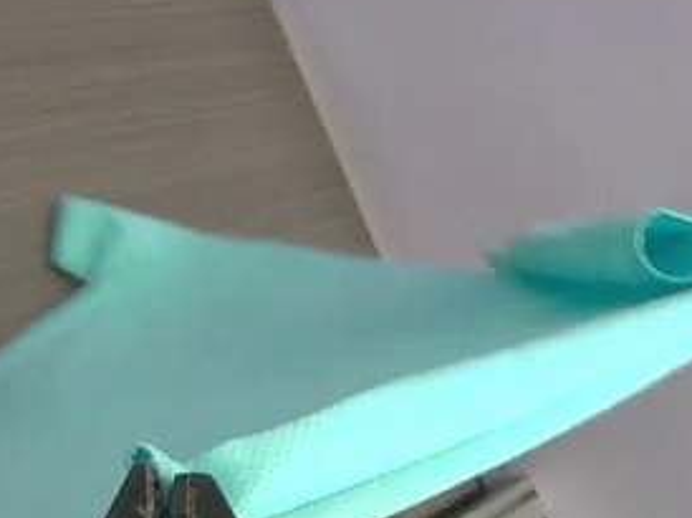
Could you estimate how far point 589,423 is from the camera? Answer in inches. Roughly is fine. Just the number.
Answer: 35
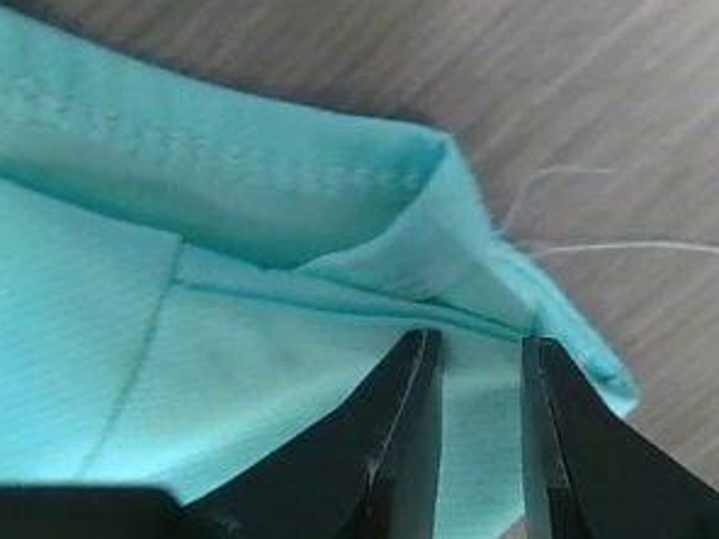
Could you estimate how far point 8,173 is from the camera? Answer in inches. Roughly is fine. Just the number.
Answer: 6
